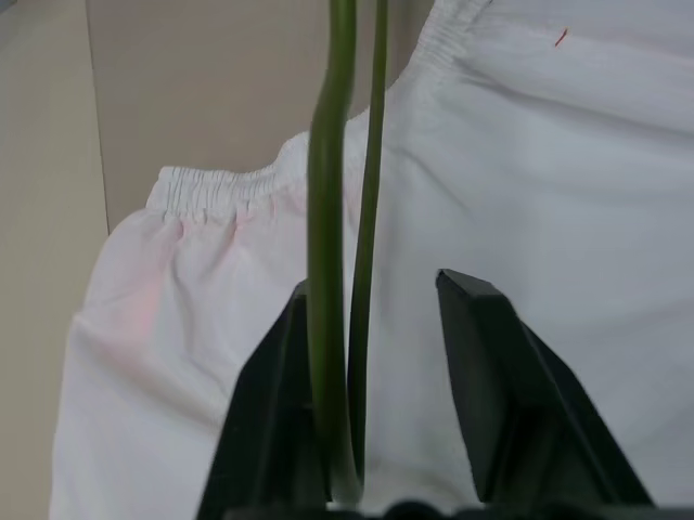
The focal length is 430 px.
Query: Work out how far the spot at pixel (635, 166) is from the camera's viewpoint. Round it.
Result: Maybe 7 inches.
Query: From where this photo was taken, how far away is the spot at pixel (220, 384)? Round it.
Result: About 8 inches.
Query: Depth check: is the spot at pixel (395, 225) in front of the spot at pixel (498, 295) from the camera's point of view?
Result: no
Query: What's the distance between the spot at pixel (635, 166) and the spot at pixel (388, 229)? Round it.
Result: About 4 inches, straight-line.
